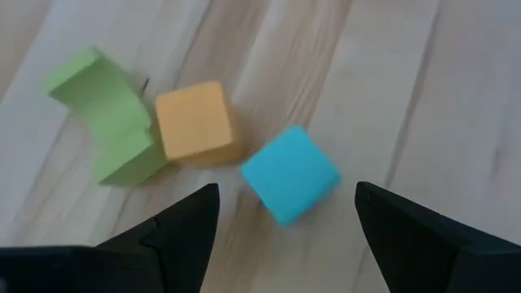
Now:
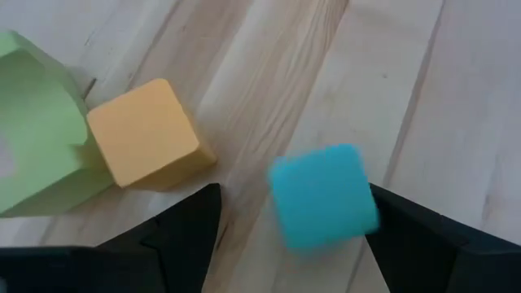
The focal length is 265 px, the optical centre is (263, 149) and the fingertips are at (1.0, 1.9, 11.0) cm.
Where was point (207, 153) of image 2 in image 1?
[238, 143]
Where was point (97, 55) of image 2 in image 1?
[148, 57]
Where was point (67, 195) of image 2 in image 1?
[140, 169]
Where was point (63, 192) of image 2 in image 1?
[139, 166]
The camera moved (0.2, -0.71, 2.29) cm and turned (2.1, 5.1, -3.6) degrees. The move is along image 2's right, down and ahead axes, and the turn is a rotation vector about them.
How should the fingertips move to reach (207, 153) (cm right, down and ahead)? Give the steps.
In image 1: (238, 143)
Lens distortion: small
Without the rotation = (238, 143) rotated by (-2.1, -5.1, 3.6) degrees = (214, 150)
Disparity in x = 214 - 207 = 7 px, too small to triangulate
Depth ~ 9.5 cm
Right of the camera = (x - centre x) * depth / focal length = (207 - 263) * 9.5 / 265 = -2.0 cm
Down from the camera = (y - centre y) * depth / focal length = (153 - 149) * 9.5 / 265 = 0.1 cm
Offset = (right, down, depth) - fingertips = (-2.0, 0.1, 9.5) - (1.0, 1.9, 11.0) = (-3.0, -1.8, -1.5) cm
Is that point where the fingertips would close? no
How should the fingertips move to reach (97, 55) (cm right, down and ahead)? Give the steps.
In image 1: (148, 57)
Lens distortion: small
Without the rotation = (148, 57) rotated by (-2.1, -5.1, 3.6) degrees = (126, 56)
Disparity in x = 126 - 97 = 29 px
Pixels from centre = 126 - 263 = -137 px
Depth = (focal length * move right - pixels from centre * move ahead) / disparity = (265 * 0.2 - (-137) * 2.29) / 29 = (53 - (-313.73)) / 29 = 366.73 / 29 = 12.6 cm
Right of the camera = (x - centre x) * depth / focal length = (97 - 263) * 12.6 / 265 = -7.9 cm
Down from the camera = (y - centre y) * depth / focal length = (55 - 149) * 12.6 / 265 = -4.5 cm
Offset = (right, down, depth) - fingertips = (-7.9, -4.5, 12.6) - (1.0, 1.9, 11.0) = (-8.9, -6.4, 1.6) cm
Is that point where the fingertips would close? no
